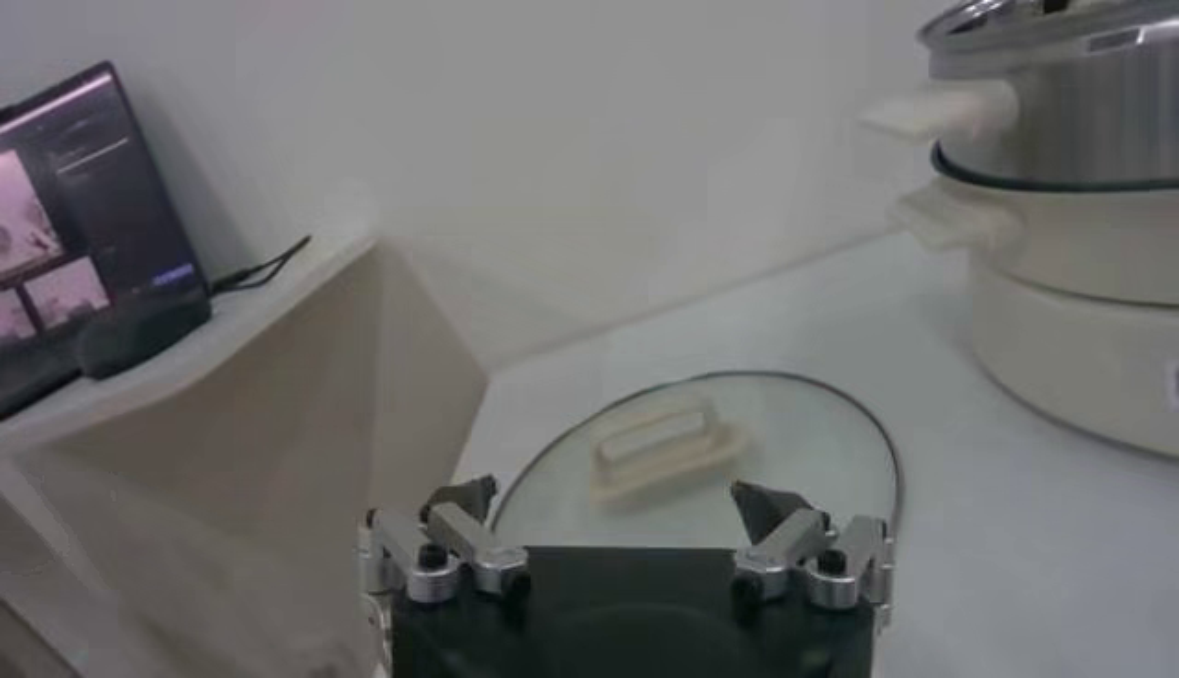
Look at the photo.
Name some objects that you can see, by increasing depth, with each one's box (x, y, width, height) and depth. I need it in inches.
white electric steamer pot: [864, 0, 315, 455], 10.1 in
glass pot lid: [492, 372, 411, 177], 15.2 in
black computer mouse: [76, 289, 136, 91], 17.2 in
black laptop: [0, 63, 206, 355], 25.0 in
black cable: [210, 236, 101, 61], 25.7 in

